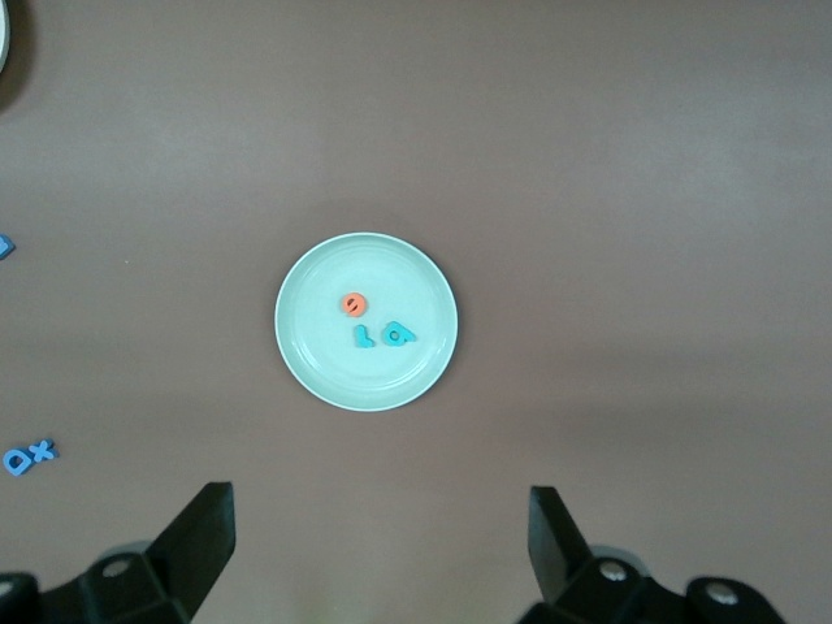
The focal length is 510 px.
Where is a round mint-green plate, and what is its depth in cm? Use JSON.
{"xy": [328, 351], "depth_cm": 56.9}
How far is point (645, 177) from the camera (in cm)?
53.7
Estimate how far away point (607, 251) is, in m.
0.551
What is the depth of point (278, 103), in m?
0.533
